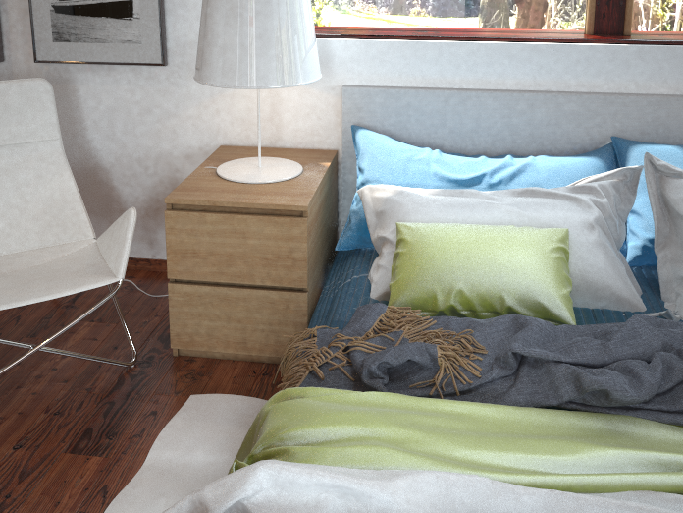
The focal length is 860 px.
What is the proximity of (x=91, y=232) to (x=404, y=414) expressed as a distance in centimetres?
144

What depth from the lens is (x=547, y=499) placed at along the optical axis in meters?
1.52

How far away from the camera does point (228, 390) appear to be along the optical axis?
2530 millimetres

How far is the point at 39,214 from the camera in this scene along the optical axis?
9.04 ft

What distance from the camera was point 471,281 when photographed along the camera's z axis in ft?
7.27

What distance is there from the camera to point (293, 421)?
1.69 m

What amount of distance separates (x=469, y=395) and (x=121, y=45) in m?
1.83

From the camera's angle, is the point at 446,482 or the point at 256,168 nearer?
the point at 446,482

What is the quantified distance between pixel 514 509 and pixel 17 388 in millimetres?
1583

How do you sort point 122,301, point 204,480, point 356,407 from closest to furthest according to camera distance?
1. point 356,407
2. point 204,480
3. point 122,301

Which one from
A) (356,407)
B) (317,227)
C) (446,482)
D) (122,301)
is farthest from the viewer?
(122,301)

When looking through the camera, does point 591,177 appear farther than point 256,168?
No

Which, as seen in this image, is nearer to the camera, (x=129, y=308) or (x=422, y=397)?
(x=422, y=397)

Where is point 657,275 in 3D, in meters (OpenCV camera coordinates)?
(0.91, 0.05, 2.55)

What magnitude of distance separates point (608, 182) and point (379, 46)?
0.89 meters

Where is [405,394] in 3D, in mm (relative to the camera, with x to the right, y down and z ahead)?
(134, 284, 1876)

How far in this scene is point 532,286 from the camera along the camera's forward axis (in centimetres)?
220

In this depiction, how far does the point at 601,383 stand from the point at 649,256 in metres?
0.98

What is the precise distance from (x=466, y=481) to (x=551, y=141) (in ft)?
5.32

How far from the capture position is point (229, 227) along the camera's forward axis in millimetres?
2502

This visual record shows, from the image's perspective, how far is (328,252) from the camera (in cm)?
291

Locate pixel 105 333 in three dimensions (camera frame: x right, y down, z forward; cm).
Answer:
(-77, 25, 284)

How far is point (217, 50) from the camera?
246 cm
